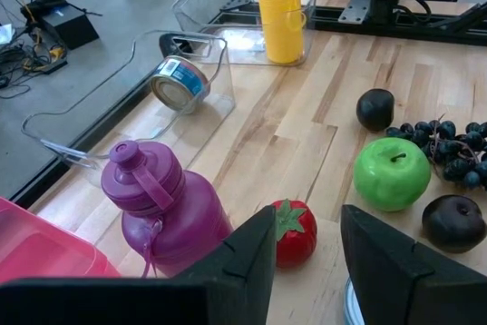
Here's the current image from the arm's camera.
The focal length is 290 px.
Q: Were this image turned on its side counterclockwise, would the green apple be shown below or above the red tomato at (296, 221)?
A: above
Q: To back away from the green apple, should the gripper move toward the right or left side of the image?
A: left
Q: If you crop this photo from the bottom edge upward, is the green apple the last of the two to be cut away, compared with the red tomato at (296, 221)?
A: yes
Q: To stretch a string straight from the camera to one object, which needs the longer string, the green apple or the purple bottle at (177, 226)?
A: the green apple
